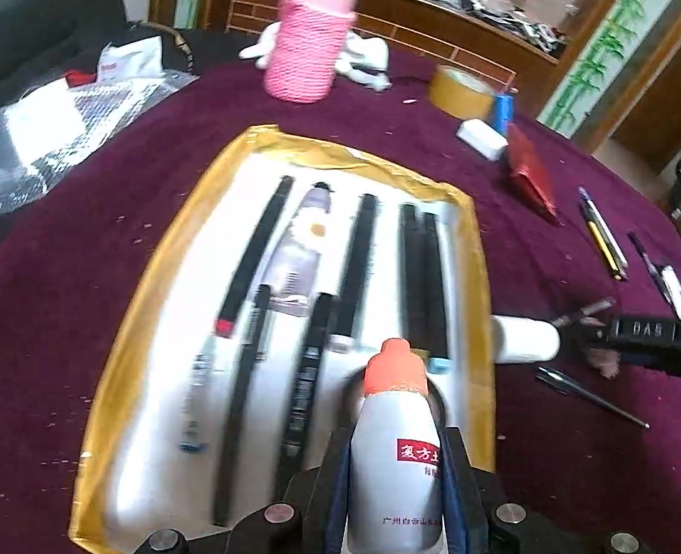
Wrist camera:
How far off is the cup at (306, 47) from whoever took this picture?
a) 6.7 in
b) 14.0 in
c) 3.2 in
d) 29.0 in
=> b
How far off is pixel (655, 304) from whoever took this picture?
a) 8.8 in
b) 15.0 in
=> b
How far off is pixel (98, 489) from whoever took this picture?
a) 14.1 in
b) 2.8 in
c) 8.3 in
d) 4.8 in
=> d
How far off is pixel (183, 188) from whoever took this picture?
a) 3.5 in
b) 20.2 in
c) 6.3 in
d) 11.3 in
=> d
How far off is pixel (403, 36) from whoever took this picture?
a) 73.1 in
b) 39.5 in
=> b
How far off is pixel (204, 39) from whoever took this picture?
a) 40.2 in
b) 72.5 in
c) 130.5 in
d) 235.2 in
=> a
